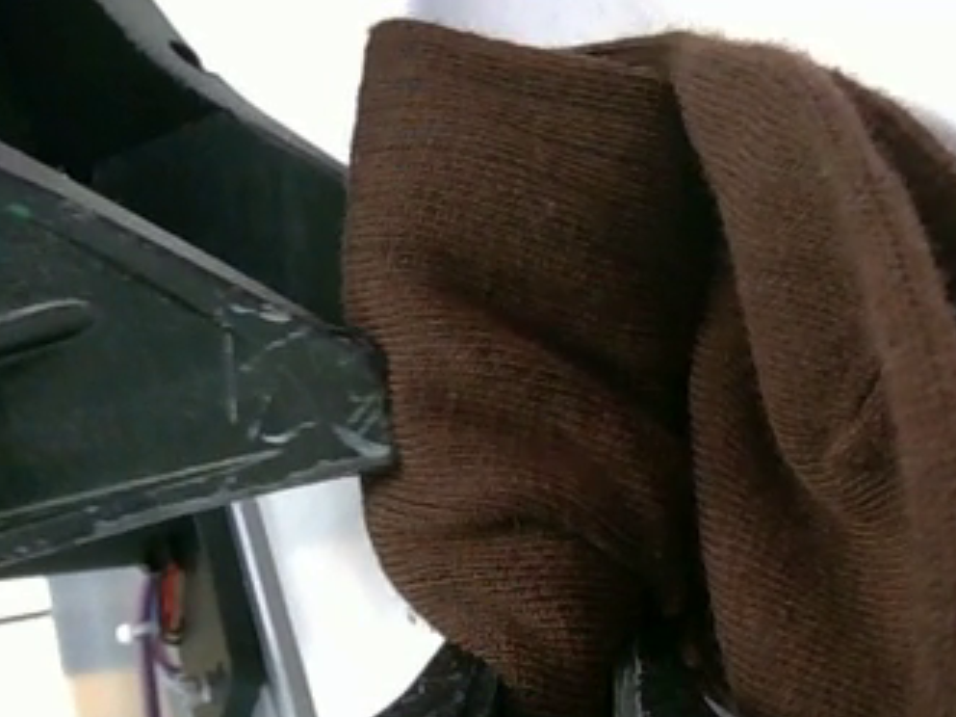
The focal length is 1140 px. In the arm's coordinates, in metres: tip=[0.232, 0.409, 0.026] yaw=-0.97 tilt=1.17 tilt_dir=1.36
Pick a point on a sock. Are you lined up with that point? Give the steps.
Sock: at (778, 374)
Spot straight below the gripper: (678, 607)
Offset right in the picture ~ 0.043 m
Offset up in the picture ~ 0.035 m
Picture right, in the arm's axes = (cos(yaw), sin(yaw)) = (cos(-0.97), sin(-0.97)) = (0.565, -0.825)
Picture up, in the arm's axes = (-sin(yaw), cos(yaw)) = (0.825, 0.565)
Move = offset right * picture right + offset up * picture up = 0.043 * (0.565, -0.825) + 0.035 * (0.825, 0.565) = (0.053, -0.016) m
New position = tip + move = (0.232, 0.409) + (0.053, -0.016) = (0.285, 0.393) m
Length of the move = sqrt(0.053**2 + (-0.016)**2) = 0.055 m
Lined up (within 0.02 m)? 0.055 >= 0.02, so no
